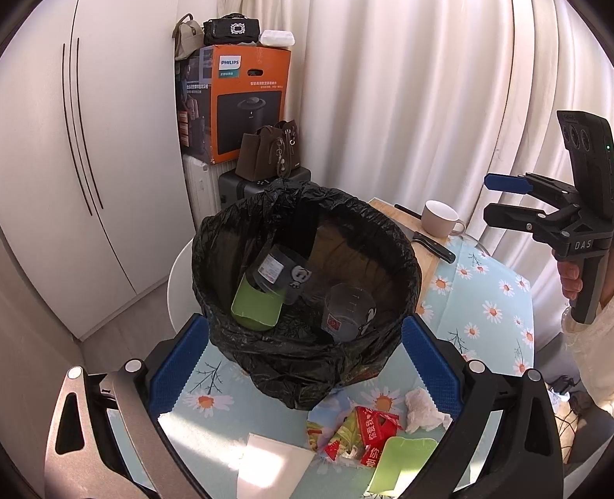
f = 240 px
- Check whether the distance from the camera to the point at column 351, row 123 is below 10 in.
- No.
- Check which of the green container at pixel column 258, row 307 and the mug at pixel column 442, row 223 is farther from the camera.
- The mug.
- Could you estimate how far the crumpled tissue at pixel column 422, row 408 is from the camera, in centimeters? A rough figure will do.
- 24 cm.
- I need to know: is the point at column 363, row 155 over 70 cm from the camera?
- Yes.
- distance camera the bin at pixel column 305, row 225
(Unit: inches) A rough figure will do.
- 14 in.
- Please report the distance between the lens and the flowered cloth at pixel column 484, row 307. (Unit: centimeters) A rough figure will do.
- 43 cm.
